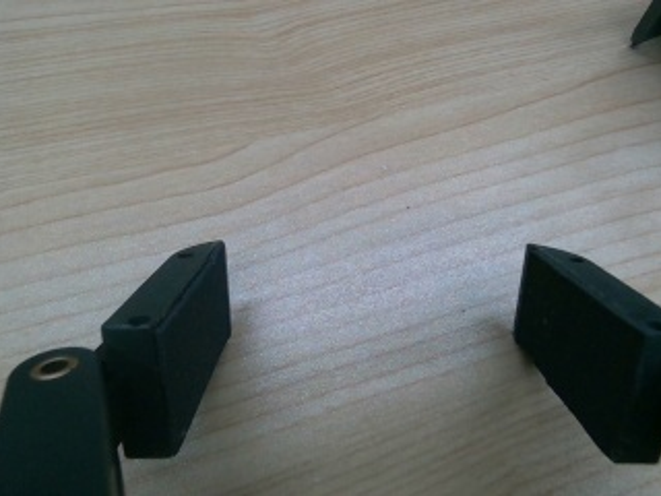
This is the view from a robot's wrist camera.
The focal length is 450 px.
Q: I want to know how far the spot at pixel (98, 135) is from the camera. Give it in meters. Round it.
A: 0.14 m
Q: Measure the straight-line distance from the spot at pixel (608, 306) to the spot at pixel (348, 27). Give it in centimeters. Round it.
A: 14 cm
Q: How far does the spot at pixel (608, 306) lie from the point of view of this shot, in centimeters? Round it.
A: 7 cm
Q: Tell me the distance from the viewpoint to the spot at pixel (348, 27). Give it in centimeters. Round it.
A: 16 cm
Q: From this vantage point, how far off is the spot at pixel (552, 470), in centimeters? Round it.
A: 10 cm
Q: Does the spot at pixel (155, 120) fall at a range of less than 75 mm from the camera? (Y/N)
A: N
